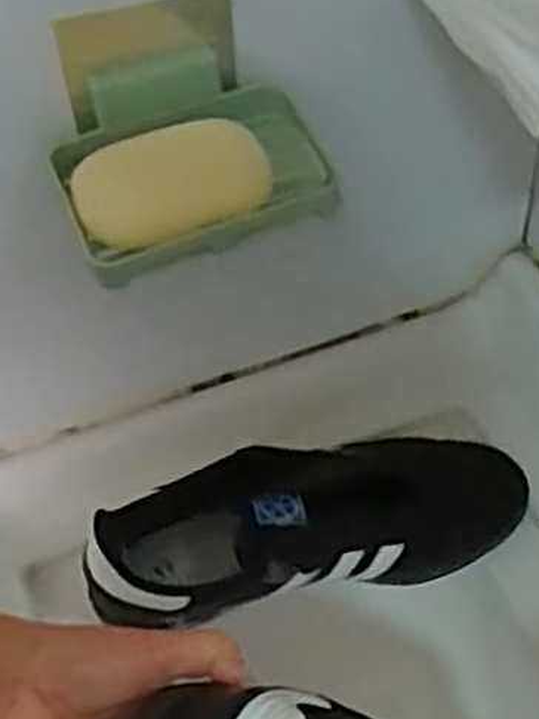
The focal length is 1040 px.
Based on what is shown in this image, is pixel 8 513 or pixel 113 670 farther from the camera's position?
pixel 8 513

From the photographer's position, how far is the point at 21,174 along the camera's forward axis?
22.92 inches

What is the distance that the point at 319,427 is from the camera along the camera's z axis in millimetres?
760

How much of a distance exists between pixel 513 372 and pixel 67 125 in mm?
357

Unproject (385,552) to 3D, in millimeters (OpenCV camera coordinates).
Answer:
(73, 121, 643)

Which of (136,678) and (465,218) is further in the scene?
(465,218)

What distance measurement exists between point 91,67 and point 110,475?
301 millimetres

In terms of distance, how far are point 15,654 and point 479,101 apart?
16.59 inches

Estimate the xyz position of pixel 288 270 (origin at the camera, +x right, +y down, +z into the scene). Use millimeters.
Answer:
(13, -59, 708)

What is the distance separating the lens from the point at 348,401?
76.4 centimetres

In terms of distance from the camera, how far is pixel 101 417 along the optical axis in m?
0.737

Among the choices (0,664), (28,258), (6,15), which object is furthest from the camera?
(28,258)

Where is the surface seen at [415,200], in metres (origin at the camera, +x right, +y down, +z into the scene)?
(0.098, -0.105, 0.694)

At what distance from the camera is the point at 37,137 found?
0.569 metres

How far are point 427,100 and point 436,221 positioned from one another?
0.100 metres

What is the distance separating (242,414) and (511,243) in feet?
0.768

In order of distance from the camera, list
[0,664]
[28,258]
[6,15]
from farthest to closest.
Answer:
[28,258], [6,15], [0,664]

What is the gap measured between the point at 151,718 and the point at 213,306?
31.8 cm

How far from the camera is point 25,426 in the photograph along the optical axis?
71.8cm

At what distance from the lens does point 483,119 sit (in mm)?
659

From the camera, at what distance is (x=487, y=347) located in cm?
75.8

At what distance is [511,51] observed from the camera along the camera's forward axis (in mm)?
449

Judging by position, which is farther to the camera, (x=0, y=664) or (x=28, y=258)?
(x=28, y=258)
